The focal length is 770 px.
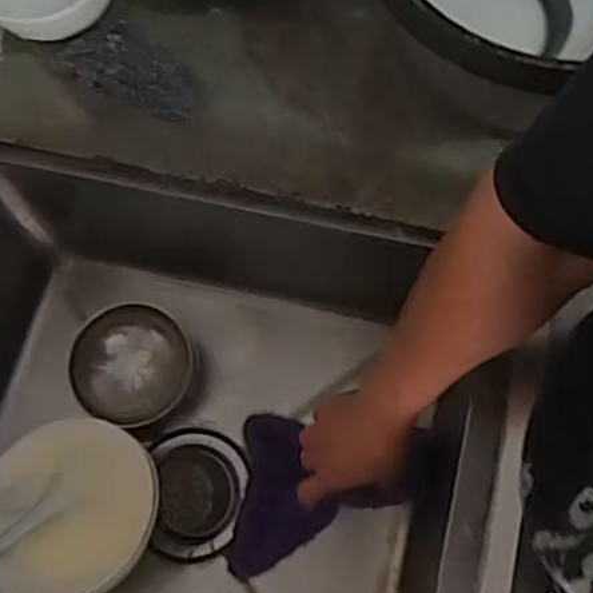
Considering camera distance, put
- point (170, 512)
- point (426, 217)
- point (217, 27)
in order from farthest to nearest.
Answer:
point (170, 512)
point (217, 27)
point (426, 217)

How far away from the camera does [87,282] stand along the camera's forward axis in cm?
78.2

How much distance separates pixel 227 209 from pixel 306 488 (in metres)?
0.24

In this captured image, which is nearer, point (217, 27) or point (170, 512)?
point (217, 27)

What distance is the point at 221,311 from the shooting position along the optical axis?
0.75 meters

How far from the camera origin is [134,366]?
0.71m

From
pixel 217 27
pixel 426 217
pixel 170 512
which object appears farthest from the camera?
pixel 170 512

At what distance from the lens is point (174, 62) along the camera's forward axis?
58.6 cm

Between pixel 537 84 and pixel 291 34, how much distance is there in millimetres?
232

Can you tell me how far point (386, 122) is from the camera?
1.897ft

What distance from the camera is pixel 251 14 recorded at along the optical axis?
2.002 feet

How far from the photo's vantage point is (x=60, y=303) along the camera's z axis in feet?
2.56

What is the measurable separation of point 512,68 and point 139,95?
281mm

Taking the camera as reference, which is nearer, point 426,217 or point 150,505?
point 426,217

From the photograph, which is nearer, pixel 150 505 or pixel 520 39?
pixel 520 39

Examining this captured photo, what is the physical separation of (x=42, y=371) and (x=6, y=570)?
9.35 inches

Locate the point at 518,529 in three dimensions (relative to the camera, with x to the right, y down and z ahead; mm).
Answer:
(142, 149, 492)

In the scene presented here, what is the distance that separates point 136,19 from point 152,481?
38.2 cm

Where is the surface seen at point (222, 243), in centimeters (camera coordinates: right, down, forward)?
(-6.4, -4.5, 65.6)

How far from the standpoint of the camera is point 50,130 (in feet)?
1.91

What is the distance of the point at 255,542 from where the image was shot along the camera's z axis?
2.261 feet

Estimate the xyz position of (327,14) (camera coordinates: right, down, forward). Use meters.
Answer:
(0.025, -0.227, 0.611)

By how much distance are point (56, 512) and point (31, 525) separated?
0.89 inches
